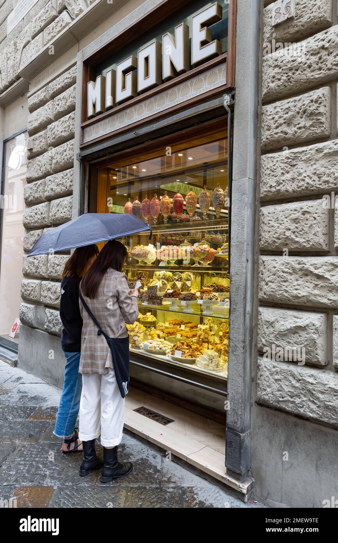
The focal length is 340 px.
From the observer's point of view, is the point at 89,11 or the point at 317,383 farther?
the point at 89,11

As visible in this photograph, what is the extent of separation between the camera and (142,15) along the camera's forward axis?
418 centimetres

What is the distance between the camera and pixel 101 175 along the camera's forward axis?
17.2 ft

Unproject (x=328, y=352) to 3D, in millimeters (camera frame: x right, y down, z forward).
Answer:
(1142, 577, 2469)

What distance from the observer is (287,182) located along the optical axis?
2693 millimetres

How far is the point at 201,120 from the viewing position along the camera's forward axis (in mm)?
3582

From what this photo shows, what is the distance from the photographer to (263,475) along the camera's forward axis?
2773 millimetres

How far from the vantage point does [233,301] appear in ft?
9.87

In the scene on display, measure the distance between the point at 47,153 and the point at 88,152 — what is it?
1.34 m

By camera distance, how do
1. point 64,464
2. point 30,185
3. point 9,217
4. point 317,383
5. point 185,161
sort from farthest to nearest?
point 9,217 > point 30,185 > point 185,161 > point 64,464 > point 317,383

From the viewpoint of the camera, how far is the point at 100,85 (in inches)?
189

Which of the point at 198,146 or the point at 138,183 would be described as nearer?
the point at 198,146

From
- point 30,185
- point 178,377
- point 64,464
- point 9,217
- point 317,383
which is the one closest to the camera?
point 317,383

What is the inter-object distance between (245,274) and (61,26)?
5525mm

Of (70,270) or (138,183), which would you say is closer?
(70,270)

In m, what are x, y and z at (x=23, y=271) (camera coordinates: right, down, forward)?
(-2.69, 0.00, 6.38)

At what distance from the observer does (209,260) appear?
15.1 feet

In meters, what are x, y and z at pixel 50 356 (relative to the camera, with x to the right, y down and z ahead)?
(-1.90, 1.36, 5.55)

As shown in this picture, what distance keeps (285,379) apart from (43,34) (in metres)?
7.03

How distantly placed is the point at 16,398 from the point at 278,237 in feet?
13.8

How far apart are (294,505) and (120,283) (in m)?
2.18

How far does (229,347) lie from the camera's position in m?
3.03

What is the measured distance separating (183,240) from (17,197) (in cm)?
454
